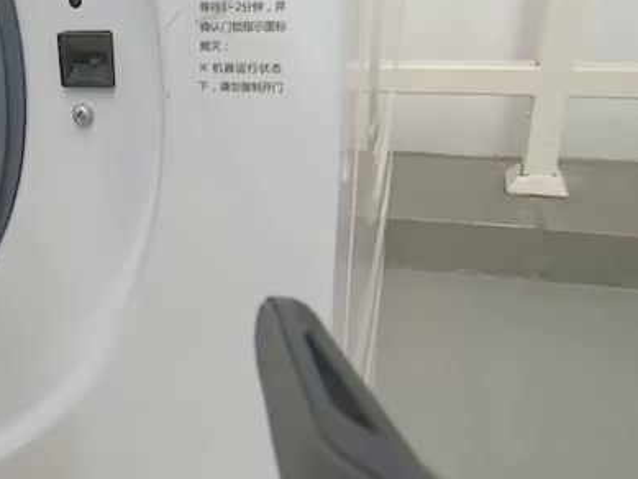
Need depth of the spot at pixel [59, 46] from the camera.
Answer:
Approx. 30.9 cm.
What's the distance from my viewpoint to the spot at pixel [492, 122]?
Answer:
Approx. 138.5 cm.
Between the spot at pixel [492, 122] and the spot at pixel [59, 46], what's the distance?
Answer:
Approx. 113.9 cm.
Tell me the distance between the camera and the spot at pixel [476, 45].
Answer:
Approx. 134.0 cm.
